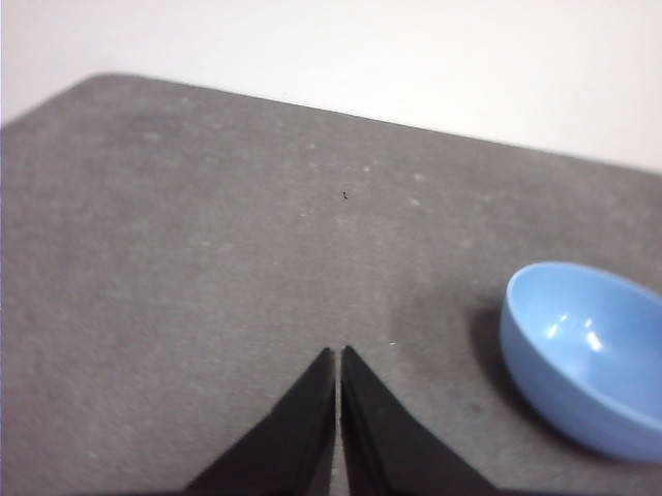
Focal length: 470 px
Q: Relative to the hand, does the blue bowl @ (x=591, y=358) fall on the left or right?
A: Right
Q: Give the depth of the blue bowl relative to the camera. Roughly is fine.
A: Roughly 319 millimeters
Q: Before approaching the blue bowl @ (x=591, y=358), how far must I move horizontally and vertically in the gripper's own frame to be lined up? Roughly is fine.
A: Right by 170 millimeters, down by 110 millimeters
